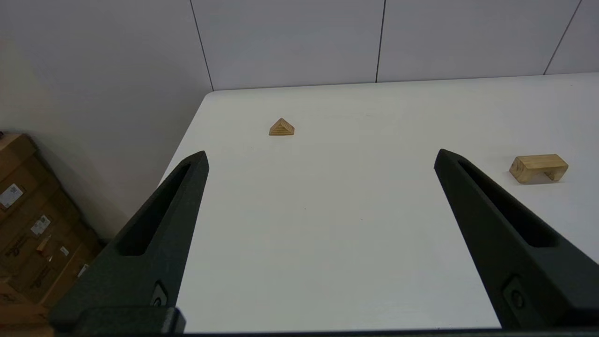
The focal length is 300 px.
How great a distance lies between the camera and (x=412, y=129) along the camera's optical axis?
573mm

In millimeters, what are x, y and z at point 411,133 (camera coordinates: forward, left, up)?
(565, -201, 74)

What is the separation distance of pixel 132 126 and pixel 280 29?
1.601ft

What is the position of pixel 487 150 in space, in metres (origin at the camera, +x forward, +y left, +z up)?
(0.516, -0.316, 0.038)

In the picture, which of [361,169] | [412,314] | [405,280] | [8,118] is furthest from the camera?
[8,118]

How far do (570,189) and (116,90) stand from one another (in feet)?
3.10

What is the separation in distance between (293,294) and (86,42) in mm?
724

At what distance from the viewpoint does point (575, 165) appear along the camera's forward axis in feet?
1.56

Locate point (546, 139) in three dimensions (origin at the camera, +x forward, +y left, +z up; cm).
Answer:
(53.2, -43.1, 6.0)

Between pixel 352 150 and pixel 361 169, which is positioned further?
pixel 352 150

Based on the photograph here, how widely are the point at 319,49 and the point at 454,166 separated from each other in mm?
637

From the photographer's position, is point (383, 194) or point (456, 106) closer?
point (383, 194)

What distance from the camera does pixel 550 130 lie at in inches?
21.73

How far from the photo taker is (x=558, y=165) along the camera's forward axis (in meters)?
0.43

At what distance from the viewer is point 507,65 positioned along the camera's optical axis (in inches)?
27.84

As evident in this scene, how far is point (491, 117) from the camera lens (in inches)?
23.49

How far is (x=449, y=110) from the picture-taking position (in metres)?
0.62

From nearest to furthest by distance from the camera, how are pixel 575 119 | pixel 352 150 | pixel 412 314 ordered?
1. pixel 412 314
2. pixel 352 150
3. pixel 575 119

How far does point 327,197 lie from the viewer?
446 millimetres

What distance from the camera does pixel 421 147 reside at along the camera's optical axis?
528mm

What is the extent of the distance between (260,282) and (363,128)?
0.36m

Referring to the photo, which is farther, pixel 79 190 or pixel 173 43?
pixel 79 190

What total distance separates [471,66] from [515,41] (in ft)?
0.33
